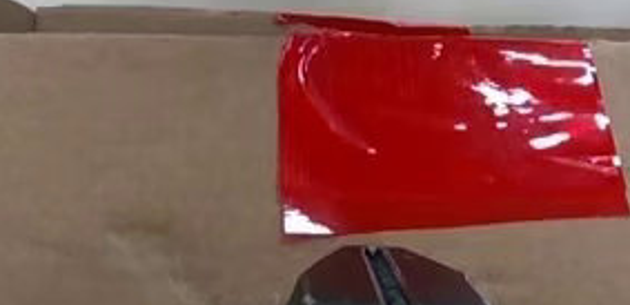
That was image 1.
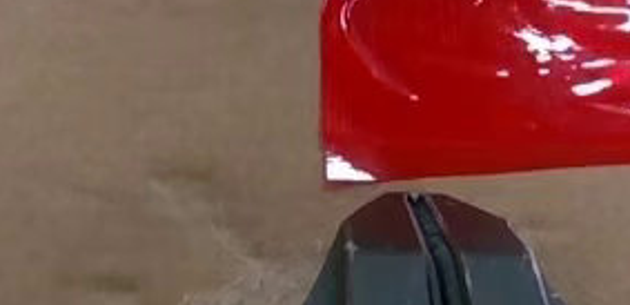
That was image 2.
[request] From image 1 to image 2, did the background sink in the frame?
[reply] no
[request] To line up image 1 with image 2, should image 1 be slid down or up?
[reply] up
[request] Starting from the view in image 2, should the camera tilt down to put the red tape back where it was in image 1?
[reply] no
